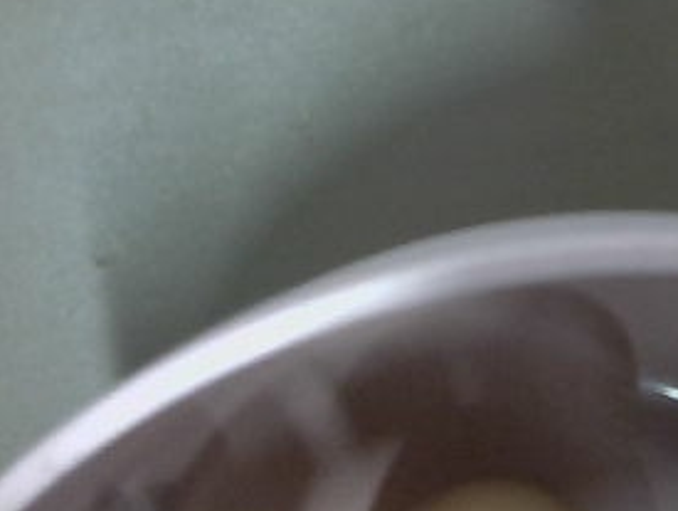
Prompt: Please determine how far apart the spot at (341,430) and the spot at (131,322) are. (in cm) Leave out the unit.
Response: 3.4

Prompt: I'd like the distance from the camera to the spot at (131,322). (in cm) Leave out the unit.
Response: 16.8

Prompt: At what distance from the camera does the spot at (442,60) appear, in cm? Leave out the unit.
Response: 15.3

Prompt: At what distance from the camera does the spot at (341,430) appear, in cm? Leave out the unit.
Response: 16.0

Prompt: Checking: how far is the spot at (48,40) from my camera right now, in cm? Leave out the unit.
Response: 15.9

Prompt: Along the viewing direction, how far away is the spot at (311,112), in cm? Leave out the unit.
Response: 15.7

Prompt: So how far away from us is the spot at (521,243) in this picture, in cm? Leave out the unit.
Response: 15.3

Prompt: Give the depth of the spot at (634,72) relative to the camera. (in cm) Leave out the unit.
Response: 15.1

